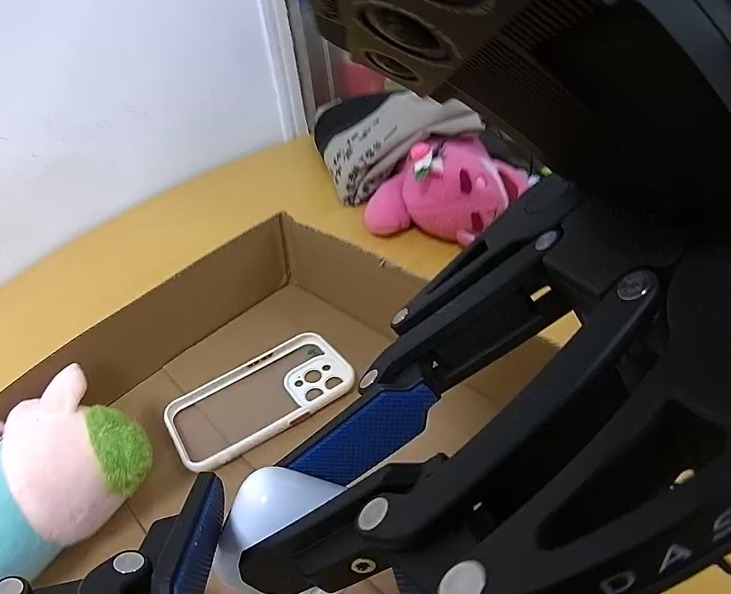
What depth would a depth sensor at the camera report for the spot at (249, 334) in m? 0.386 m
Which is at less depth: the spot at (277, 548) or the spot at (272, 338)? the spot at (277, 548)
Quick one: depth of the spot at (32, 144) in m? 0.526 m
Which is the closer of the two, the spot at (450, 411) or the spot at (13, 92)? the spot at (450, 411)
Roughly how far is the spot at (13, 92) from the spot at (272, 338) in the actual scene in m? 0.645 m
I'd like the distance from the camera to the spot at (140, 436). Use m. 0.229 m
